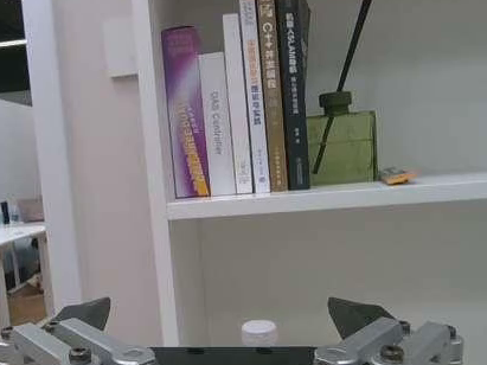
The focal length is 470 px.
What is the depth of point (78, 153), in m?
0.780
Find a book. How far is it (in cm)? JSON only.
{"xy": [179, 39], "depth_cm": 55.3}
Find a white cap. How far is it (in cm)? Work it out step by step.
Location: (258, 332)
Opposite edges: (242, 333), (276, 333)
Span in the image = 276 - 242 = 34 px
Real span ≈ 3.7 cm
Depth = focal length * real span / span in the image = 470 * 3.7 / 34 = 51.1 cm
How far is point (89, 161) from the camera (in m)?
0.779
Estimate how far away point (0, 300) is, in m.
3.010
